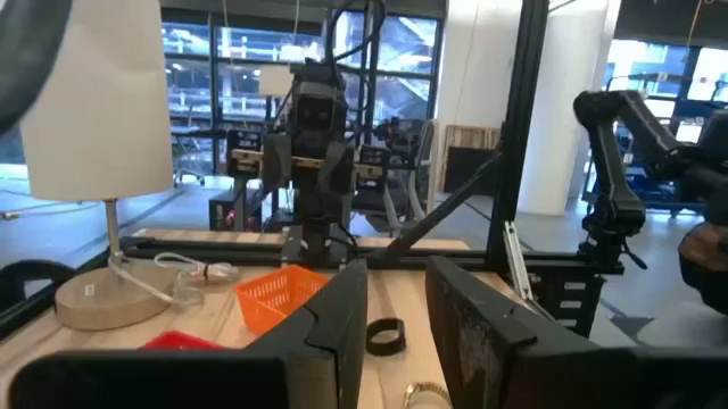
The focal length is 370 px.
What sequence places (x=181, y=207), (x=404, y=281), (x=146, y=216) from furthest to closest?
1. (x=181, y=207)
2. (x=146, y=216)
3. (x=404, y=281)

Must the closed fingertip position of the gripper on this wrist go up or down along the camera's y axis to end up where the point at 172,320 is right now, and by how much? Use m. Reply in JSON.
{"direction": "down", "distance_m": 0.135}

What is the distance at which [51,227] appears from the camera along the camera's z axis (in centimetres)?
313.3

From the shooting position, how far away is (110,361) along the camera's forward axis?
0.034 metres

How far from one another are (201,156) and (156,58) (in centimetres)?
414.8

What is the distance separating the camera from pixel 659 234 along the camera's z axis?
4.130 meters

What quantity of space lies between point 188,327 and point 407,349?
29.1 centimetres

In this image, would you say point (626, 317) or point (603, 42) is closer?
point (626, 317)

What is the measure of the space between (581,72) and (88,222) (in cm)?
508.3

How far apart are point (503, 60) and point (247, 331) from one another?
4.315 m

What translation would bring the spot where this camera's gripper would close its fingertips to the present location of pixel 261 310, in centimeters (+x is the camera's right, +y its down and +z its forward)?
(-14.1, 10.9, 34.7)

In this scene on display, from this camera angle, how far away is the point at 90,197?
433 mm

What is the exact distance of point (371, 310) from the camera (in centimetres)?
56.5

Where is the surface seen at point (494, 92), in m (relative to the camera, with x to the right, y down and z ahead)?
(1.428, -1.291, 4.105)

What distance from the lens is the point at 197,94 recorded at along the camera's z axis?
4109mm

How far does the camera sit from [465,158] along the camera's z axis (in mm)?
4155

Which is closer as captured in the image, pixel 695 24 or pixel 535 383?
pixel 535 383

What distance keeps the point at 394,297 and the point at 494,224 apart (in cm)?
25.7

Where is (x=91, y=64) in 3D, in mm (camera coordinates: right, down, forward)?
(-306, -160, 405)

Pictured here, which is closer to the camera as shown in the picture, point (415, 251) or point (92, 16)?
point (92, 16)

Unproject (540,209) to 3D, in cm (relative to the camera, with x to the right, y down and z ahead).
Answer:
(198.5, 2.0, 417.9)

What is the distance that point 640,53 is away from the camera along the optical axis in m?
4.183

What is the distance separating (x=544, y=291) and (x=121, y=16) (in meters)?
0.827

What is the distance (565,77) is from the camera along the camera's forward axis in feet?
12.661

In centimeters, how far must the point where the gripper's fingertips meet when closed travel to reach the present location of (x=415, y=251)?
66.6

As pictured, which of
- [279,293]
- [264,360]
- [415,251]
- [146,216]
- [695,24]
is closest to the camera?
[264,360]

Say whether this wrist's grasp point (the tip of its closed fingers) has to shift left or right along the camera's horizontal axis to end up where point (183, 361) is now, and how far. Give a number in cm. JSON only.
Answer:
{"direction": "left", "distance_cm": 2.7}
